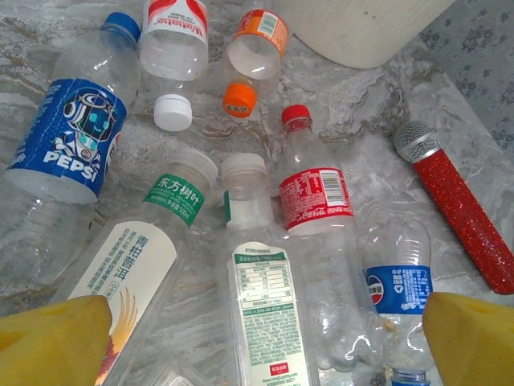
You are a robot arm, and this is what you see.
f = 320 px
If the red-capped Coca-Cola bottle at pixel (x=318, y=213) is pushed straight away from the red microphone at pixel (x=416, y=141), which way does the red-capped Coca-Cola bottle at pixel (x=318, y=213) slide in the image, left or right?
Answer: Left.
With pixel x growing to the right, is the gripper's x-coordinate larger or smaller than the red-capped Coca-Cola bottle at pixel (x=318, y=213)'s in the camera image?
Answer: Smaller.
Should someone behind the camera, looking the same way, grab the red microphone at pixel (x=416, y=141) with their right or left hand to avoid reaching across their body?
Answer: Right.
